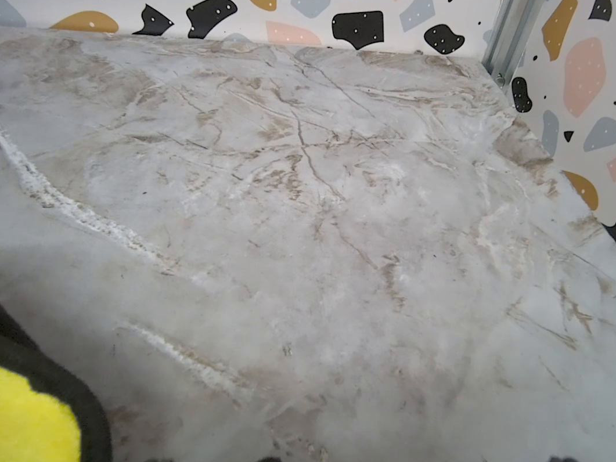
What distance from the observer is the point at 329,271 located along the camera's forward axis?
214mm

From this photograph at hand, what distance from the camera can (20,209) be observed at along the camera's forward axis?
0.765 feet

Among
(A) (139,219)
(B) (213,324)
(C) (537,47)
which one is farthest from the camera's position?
(C) (537,47)

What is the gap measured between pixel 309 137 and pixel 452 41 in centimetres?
26.0

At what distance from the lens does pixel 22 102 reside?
296 millimetres

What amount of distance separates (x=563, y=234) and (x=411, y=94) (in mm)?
175

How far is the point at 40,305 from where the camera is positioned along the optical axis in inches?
7.67

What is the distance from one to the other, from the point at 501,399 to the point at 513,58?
1.298 feet

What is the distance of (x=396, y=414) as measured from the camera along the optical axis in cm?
16.3

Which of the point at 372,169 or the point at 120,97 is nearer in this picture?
the point at 372,169

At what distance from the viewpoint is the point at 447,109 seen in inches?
13.22

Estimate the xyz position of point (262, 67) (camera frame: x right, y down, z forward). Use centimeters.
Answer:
(-3.5, -13.1, 35.7)

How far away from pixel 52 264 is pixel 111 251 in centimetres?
2.5

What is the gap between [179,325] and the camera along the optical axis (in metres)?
0.190

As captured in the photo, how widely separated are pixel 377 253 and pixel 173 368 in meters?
0.118

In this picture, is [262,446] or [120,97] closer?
[262,446]

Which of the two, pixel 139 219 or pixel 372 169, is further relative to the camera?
pixel 372 169

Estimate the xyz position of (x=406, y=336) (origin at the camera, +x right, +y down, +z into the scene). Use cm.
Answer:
(5.0, 5.0, 18.9)

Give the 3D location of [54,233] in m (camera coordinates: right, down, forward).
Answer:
(-0.128, 0.002, 0.224)

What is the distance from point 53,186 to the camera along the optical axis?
0.807 ft

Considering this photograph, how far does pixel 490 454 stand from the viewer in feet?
0.501

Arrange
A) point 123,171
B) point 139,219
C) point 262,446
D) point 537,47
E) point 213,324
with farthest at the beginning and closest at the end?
point 537,47
point 123,171
point 139,219
point 213,324
point 262,446

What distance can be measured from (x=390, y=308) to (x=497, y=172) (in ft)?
0.501
